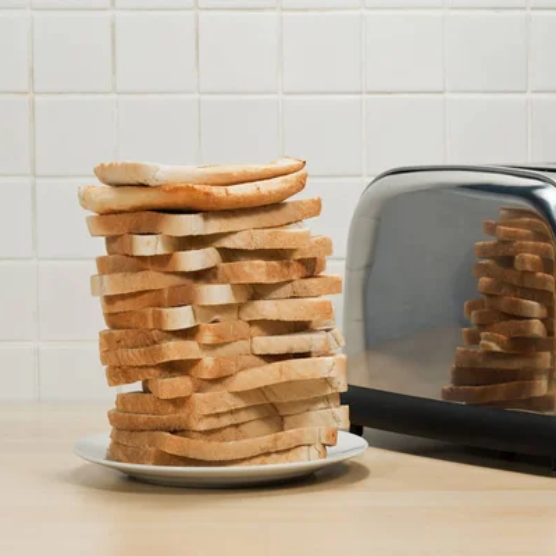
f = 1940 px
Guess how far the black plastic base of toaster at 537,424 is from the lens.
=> 117.5 cm
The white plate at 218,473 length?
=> 16.9 cm
